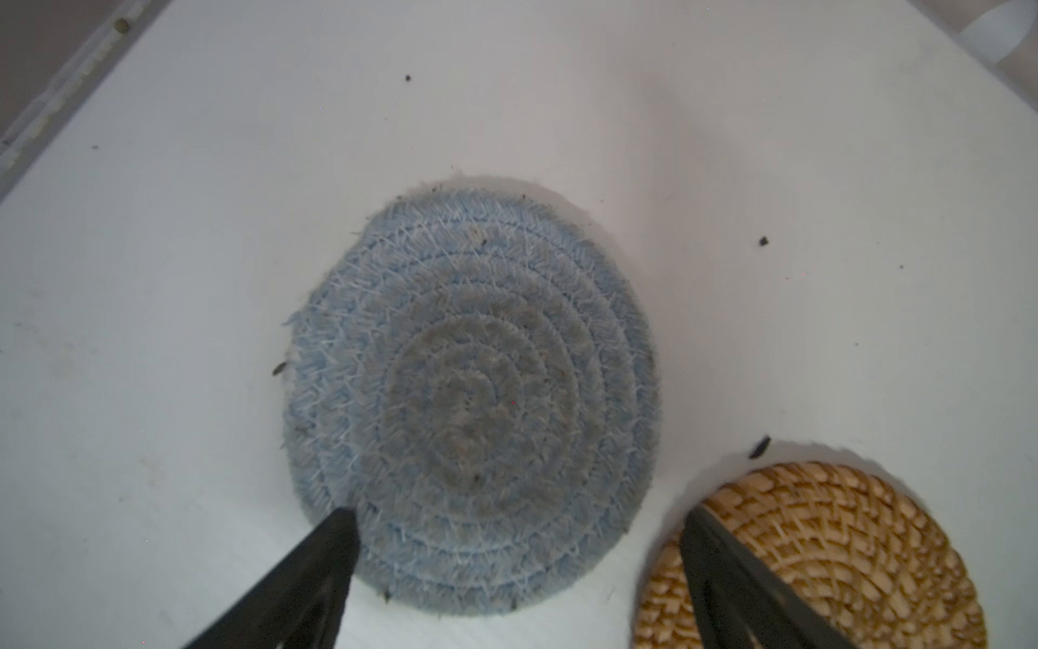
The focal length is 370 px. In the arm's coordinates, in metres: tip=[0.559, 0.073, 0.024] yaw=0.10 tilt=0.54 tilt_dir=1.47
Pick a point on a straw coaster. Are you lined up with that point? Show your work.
Straw coaster: pixel (849, 542)
Where the gripper would land: (514, 513)
Offset right in the picture ≈ 0.096 m
Offset up in the picture ≈ -0.011 m
Picture right, in the arm's axes = (cos(yaw), sin(yaw)) = (cos(0.10), sin(0.10)) = (0.995, 0.100)
Picture up, in the arm's axes = (-sin(yaw), cos(yaw)) = (-0.100, 0.995)
Move = offset right × picture right + offset up × picture up = 0.096 × (0.995, 0.100) + (-0.011) × (-0.100, 0.995) = (0.097, -0.001) m
Target = tip + move = (0.559, 0.073) + (0.097, -0.001) = (0.656, 0.072) m
Distance to move = √(0.097² + (-0.001)²) = 0.097 m
Lined up (within 0.02 m)? 0.097 ≥ 0.02, so no
